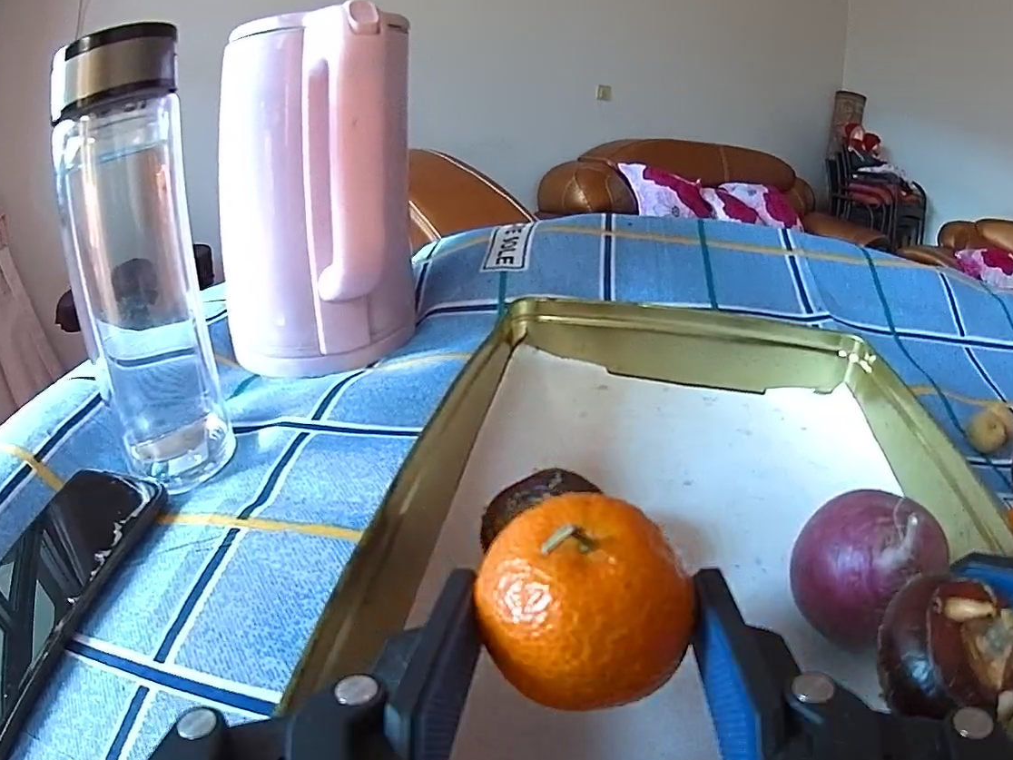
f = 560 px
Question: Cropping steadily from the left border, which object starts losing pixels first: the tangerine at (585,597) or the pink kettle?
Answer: The pink kettle.

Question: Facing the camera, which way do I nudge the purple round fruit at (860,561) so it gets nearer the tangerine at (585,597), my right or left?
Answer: Right.

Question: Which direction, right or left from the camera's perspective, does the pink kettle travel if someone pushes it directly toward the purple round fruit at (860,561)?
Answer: Right.

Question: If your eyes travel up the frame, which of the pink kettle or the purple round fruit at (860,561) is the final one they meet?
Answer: The pink kettle.

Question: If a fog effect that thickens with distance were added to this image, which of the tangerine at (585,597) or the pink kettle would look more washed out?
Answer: The pink kettle.

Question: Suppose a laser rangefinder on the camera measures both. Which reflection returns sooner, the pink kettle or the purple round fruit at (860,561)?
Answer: The purple round fruit.

